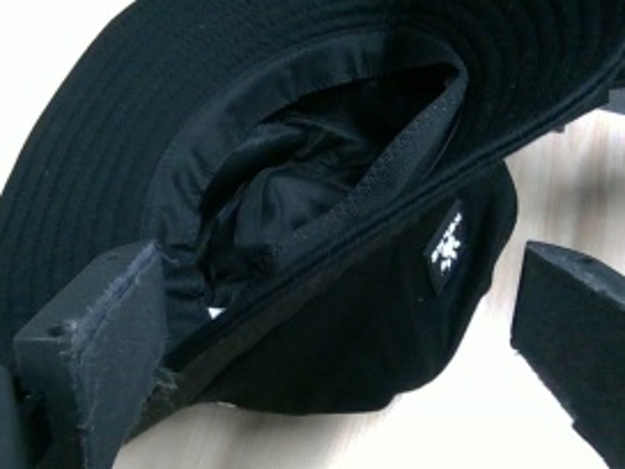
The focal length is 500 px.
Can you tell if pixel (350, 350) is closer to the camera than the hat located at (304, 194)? yep
